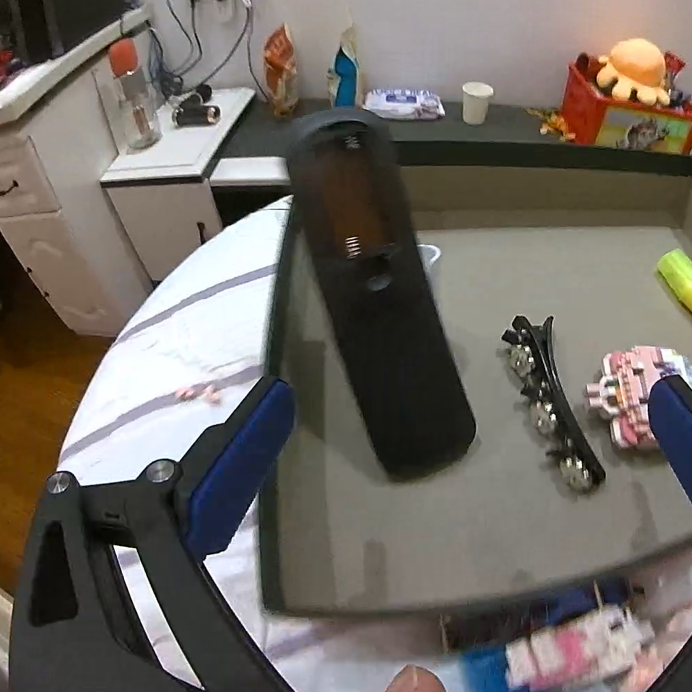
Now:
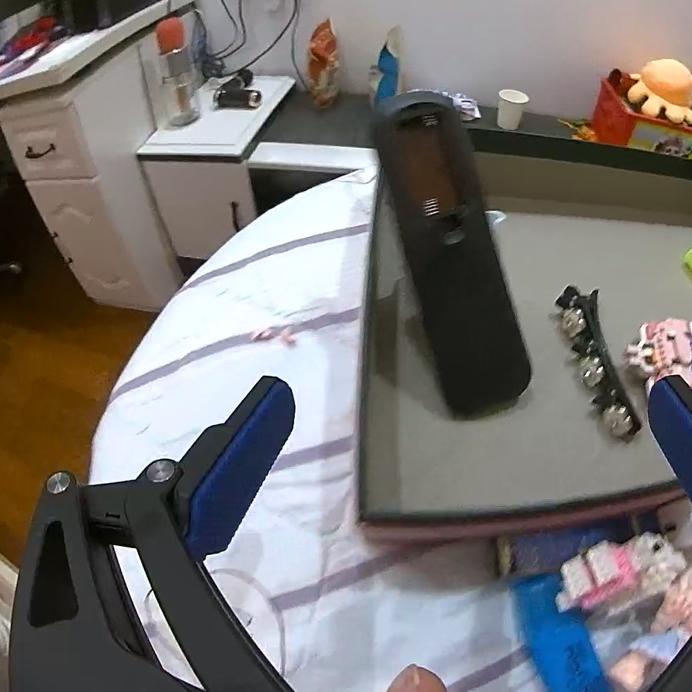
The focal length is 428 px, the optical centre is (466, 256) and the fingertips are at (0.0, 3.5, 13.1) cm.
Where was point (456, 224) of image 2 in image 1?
[382, 266]
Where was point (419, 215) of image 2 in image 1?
[341, 256]
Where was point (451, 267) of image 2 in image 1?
[377, 314]
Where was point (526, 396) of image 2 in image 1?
[470, 450]
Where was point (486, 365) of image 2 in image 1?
[422, 420]
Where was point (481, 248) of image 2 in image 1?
[412, 291]
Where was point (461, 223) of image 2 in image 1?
[388, 265]
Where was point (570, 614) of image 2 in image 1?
[523, 689]
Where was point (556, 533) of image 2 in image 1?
[503, 607]
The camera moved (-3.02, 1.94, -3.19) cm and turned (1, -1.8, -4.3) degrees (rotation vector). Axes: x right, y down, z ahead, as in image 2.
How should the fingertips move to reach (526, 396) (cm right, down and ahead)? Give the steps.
In image 1: (470, 450)
Lens distortion: too large to triangulate
Estimated depth ≈ 20.8 cm
Right of the camera ≈ 3.0 cm
Down from the camera ≈ 7.2 cm
From the fingertips = (right, down, depth) − fingertips = (3.0, 7.2, 20.8) − (0.0, 3.5, 13.1) = (3.0, 3.7, 7.7) cm
Is that point where the fingertips would close? no
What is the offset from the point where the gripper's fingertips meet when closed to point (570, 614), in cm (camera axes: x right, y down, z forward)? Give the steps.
In image 1: (523, 689)
Lens distortion: too large to triangulate
Estimated depth ≈ 12.4 cm
Right of the camera ≈ 4.2 cm
Down from the camera ≈ 14.5 cm
From the fingertips = (right, down, depth) − fingertips = (4.2, 14.5, 12.4) − (0.0, 3.5, 13.1) = (4.2, 11.0, -0.7) cm
Is that point where the fingertips would close? no
